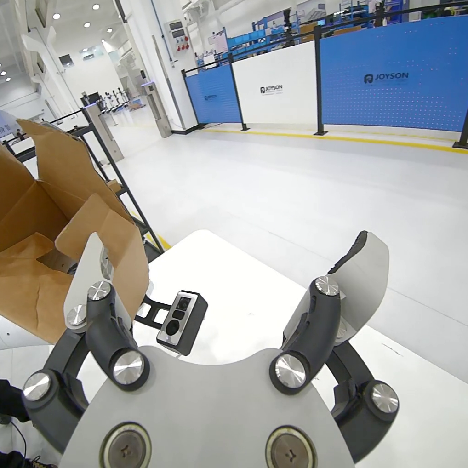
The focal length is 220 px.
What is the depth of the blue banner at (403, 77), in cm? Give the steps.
Real span: about 87.6 cm
Edge pixels: (401, 23), (405, 127)
Span in pixels = sqrt((405 - 401)^2 + (127 - 23)^2) = 104 px
Distance = focal length * real span / span in pixels = 220 * 87.6 / 104 = 185.3 cm
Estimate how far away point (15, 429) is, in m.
1.048
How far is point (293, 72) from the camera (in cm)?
255.2
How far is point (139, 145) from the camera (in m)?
4.635
